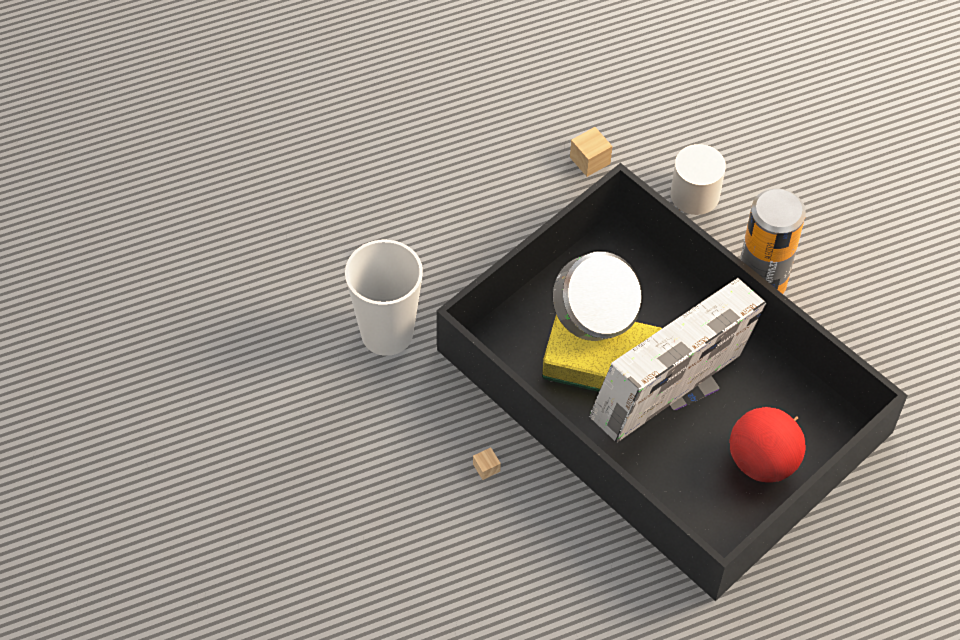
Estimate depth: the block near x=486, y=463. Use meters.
1.90 meters
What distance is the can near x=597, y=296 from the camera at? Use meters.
1.92 meters
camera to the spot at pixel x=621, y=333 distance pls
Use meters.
1.92 meters
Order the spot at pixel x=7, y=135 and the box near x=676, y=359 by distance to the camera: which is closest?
the box near x=676, y=359
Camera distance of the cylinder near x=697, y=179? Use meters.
2.04 meters
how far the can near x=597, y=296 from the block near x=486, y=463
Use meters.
0.19 meters
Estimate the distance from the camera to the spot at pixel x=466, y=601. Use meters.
1.84 meters
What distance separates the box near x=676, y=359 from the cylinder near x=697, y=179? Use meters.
0.27 meters
